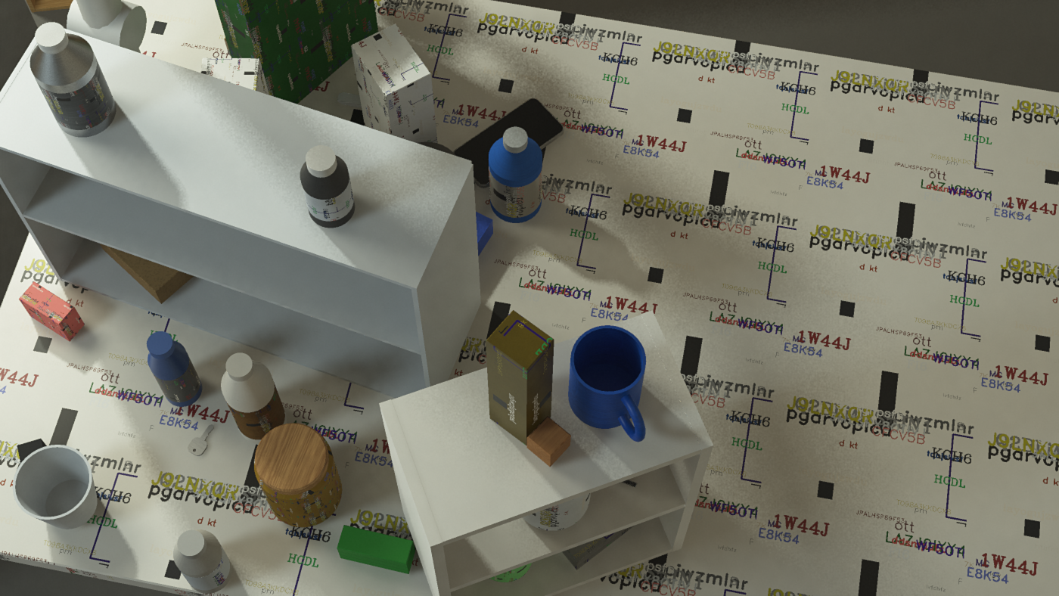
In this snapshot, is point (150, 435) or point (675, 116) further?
point (675, 116)

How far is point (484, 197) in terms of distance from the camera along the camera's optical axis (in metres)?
2.039

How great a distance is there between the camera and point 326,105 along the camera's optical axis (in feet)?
6.893

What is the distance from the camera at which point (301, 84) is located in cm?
207.6

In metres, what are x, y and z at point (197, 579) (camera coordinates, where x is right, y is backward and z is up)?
(-0.376, -1.752, -0.319)

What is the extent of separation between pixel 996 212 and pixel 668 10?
1038 millimetres

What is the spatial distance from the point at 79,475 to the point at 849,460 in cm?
92.5

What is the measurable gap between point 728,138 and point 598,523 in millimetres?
652

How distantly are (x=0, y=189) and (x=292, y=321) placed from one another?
2.553 feet

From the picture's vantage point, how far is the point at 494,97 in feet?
6.915

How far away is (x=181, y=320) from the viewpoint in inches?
76.88

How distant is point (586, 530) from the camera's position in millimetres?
1655

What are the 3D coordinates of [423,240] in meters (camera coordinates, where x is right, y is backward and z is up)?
(-0.111, -1.622, 0.060)

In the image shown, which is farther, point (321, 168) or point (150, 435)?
point (150, 435)

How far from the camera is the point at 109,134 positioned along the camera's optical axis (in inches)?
66.09

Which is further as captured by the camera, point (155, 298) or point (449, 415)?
point (155, 298)

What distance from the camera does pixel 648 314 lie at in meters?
1.582
